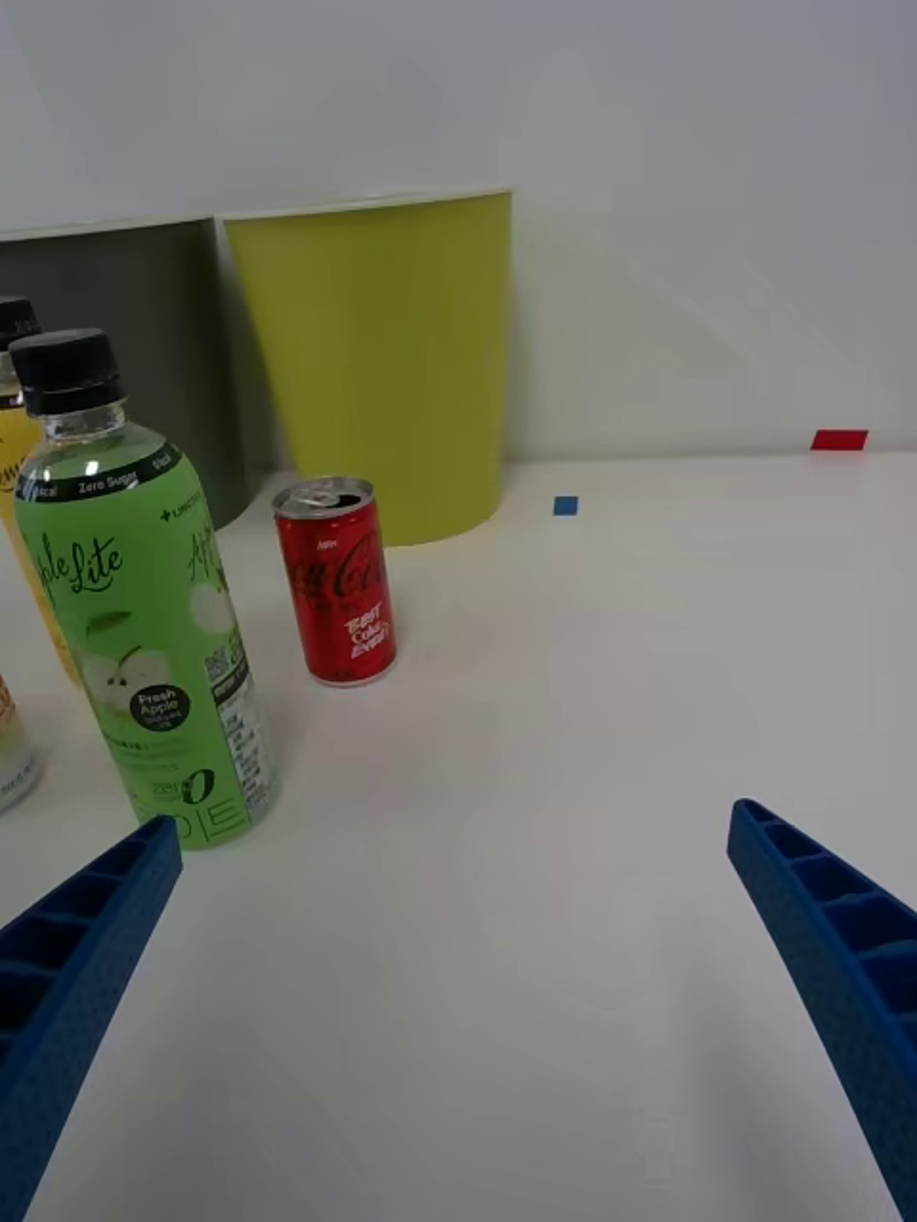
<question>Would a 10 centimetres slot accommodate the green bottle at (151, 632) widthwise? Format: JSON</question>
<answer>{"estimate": true}</answer>
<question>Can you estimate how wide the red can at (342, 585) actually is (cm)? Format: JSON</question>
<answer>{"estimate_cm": 5.0}</answer>
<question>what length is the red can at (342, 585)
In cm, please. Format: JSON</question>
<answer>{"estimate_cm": 11.0}</answer>
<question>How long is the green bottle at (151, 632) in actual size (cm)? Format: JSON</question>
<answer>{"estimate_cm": 20.5}</answer>
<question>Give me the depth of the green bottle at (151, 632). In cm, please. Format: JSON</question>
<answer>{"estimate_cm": 26.4}</answer>
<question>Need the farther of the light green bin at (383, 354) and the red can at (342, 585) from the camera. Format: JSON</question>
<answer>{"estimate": "light green bin"}</answer>
